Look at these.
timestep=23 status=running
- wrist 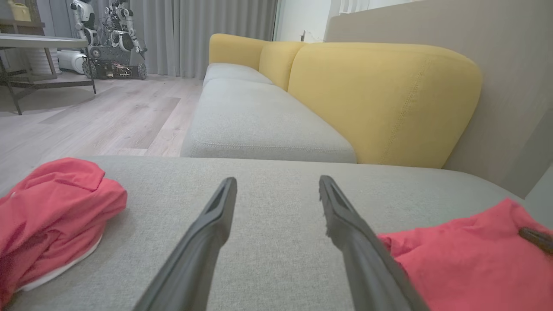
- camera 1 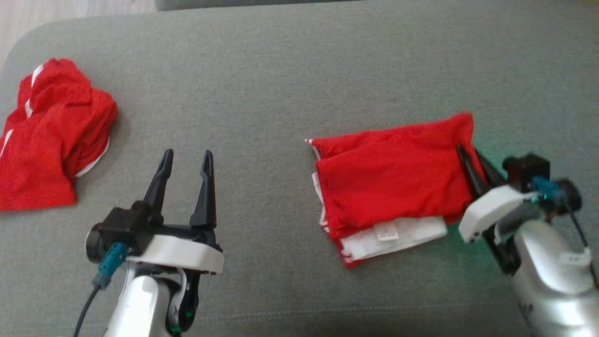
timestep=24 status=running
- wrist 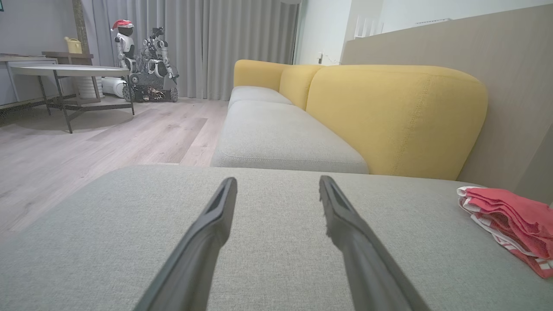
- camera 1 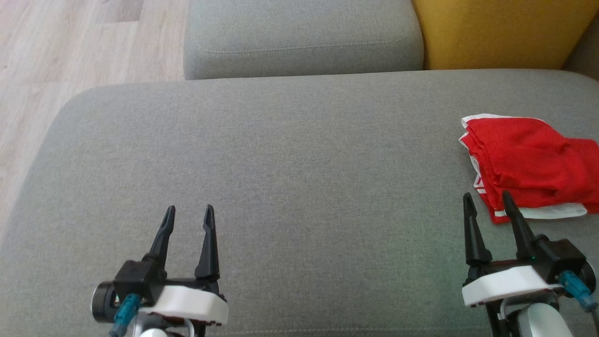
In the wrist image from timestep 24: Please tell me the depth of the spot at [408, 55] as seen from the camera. 108 cm
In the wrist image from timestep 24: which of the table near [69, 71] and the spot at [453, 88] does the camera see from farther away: The table near [69, 71]
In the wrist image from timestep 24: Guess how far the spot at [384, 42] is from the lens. 127 cm
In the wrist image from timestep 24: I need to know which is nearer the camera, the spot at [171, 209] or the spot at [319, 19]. The spot at [171, 209]
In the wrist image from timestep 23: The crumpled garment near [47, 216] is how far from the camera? 17 cm
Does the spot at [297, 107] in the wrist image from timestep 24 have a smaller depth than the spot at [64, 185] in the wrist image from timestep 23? No
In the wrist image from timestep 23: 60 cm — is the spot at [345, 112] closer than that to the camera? No
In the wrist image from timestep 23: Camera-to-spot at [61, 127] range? 121 cm
